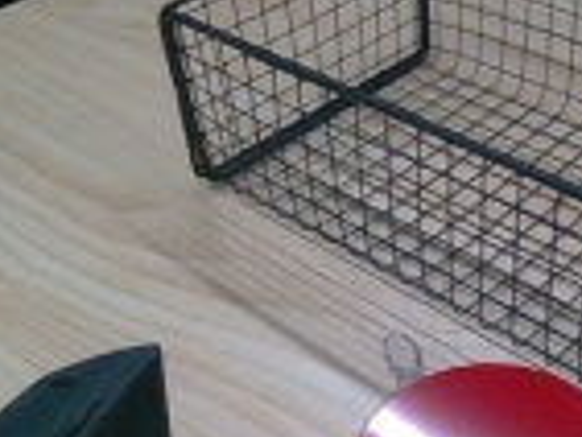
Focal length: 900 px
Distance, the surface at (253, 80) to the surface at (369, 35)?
Roughly 7.1 centimeters in a straight line.
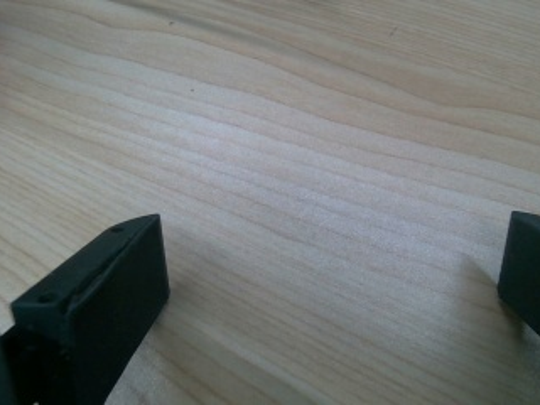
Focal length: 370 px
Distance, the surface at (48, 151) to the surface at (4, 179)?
Roughly 1.5 centimeters in a straight line.
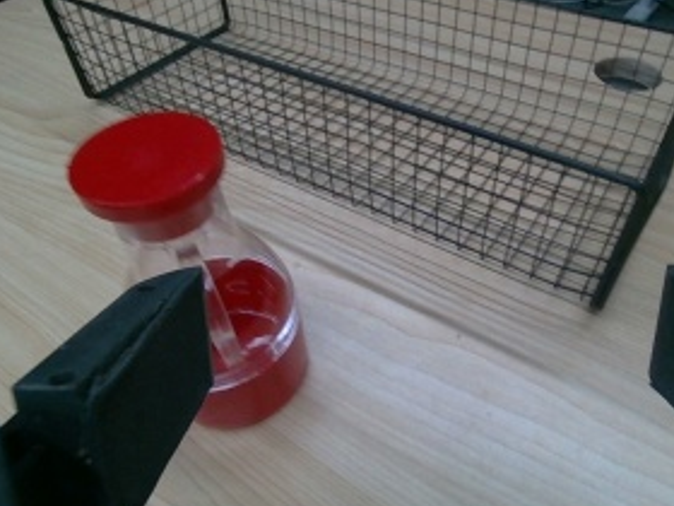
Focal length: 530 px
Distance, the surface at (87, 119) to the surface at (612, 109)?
Roughly 36.9 centimeters in a straight line.
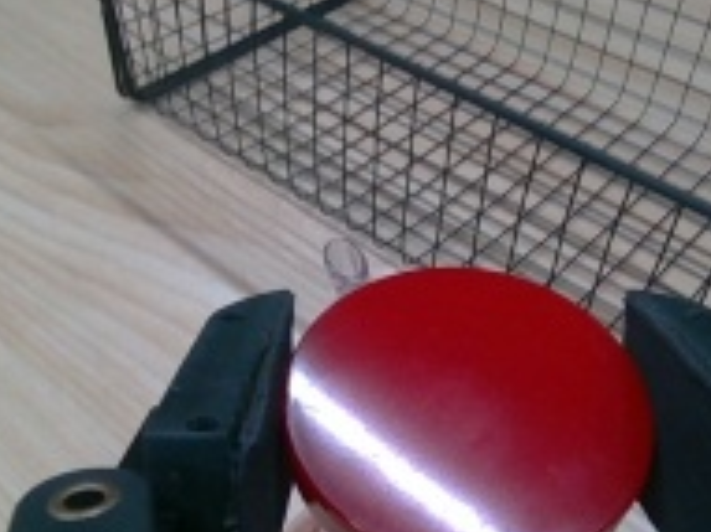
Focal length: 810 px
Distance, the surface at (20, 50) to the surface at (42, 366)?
Roughly 19.2 centimeters in a straight line.
